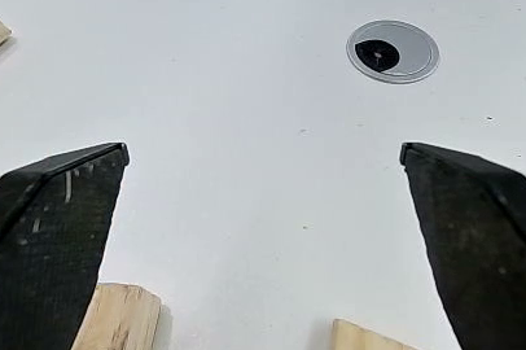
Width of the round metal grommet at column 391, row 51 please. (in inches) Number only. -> 2
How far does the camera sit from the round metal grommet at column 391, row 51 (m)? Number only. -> 0.26
